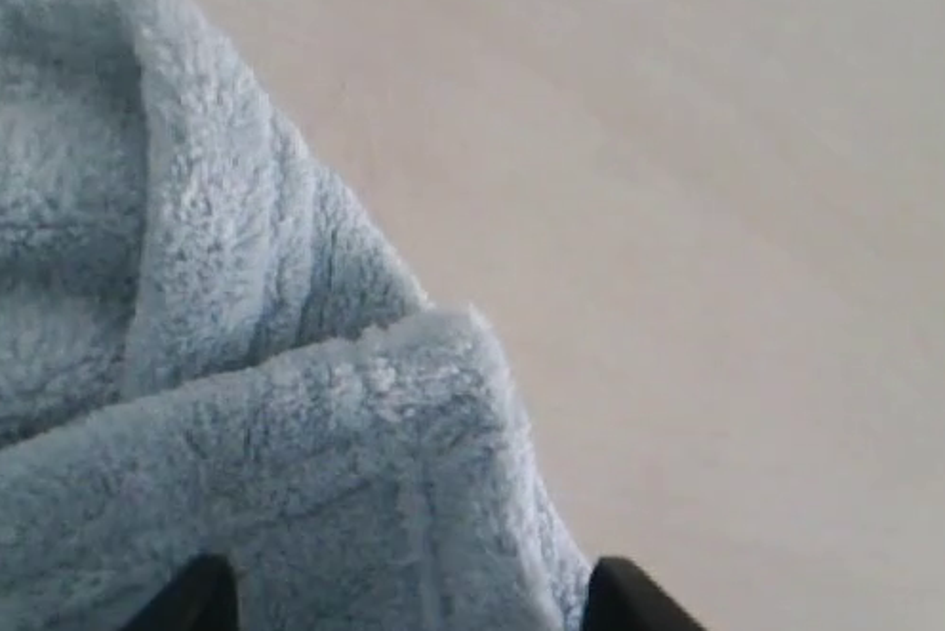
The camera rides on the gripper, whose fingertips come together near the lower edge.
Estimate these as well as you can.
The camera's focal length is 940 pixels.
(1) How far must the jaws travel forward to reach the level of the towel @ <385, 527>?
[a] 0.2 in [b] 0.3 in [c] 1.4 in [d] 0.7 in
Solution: d
